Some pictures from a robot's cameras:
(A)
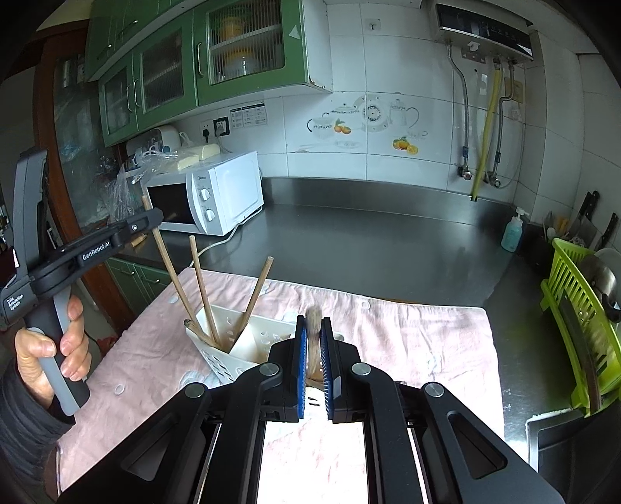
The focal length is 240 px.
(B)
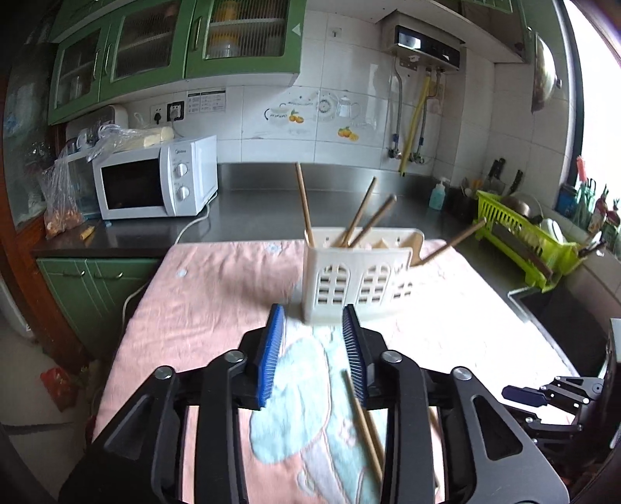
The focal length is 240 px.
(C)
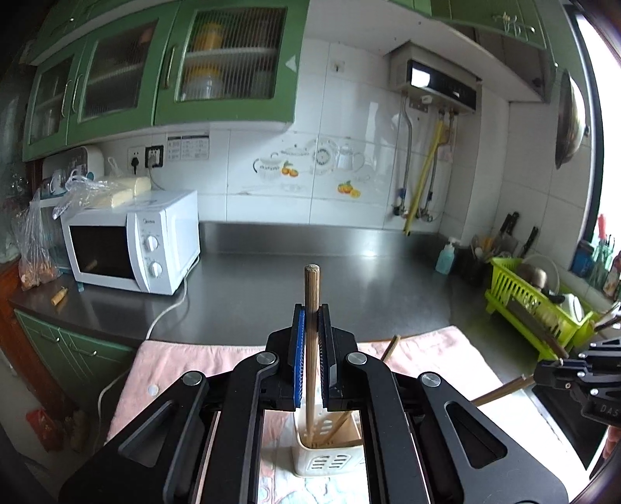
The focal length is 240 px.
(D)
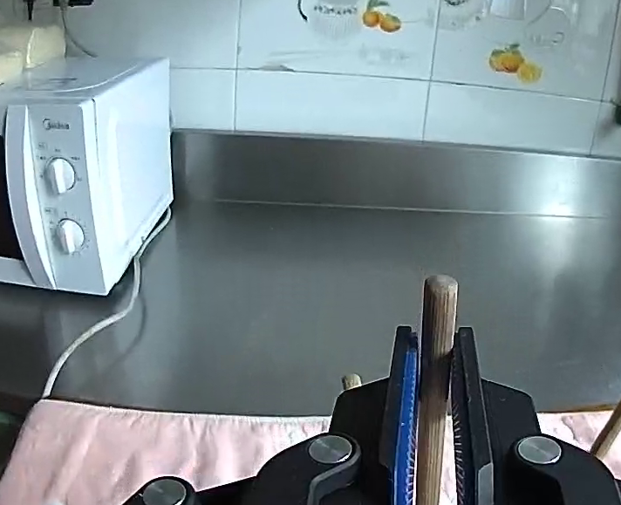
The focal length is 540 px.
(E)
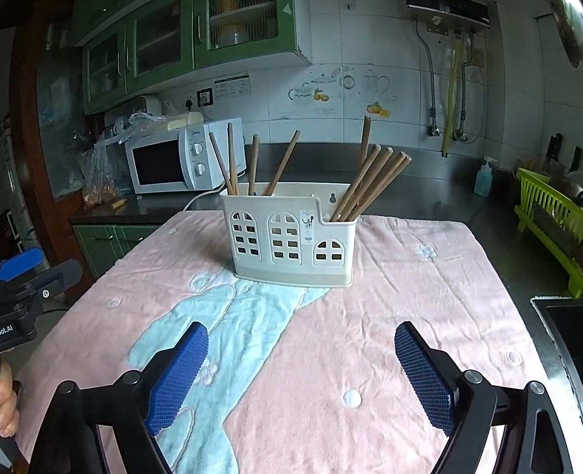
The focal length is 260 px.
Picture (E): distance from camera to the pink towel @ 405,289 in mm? ~367 mm
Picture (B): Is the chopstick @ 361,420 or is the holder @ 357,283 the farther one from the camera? the holder
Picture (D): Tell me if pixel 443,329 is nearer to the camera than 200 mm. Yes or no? yes
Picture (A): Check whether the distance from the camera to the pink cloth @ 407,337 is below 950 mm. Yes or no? yes
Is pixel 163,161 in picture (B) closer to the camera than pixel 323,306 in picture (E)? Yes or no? no
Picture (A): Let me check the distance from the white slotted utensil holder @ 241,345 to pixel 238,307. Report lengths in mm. ~226 mm
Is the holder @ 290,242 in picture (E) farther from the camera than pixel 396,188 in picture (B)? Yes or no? no
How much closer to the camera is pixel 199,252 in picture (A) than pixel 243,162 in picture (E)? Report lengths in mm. 374 mm
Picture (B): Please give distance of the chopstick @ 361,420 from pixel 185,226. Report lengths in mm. ~691 mm
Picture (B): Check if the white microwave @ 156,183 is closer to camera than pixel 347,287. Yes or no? no
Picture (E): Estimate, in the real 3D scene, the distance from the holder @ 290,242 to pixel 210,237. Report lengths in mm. ~264 mm
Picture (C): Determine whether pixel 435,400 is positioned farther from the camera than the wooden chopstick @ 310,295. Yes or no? no
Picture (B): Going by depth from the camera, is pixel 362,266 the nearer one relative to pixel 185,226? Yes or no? yes
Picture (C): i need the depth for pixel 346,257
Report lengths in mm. ~1005 mm
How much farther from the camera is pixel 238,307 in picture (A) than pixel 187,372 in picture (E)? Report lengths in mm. 417 mm
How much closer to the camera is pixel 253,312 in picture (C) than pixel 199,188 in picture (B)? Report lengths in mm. 125 mm
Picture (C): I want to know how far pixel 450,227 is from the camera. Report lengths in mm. ~1002 mm
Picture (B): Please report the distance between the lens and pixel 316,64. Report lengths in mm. ~809 mm
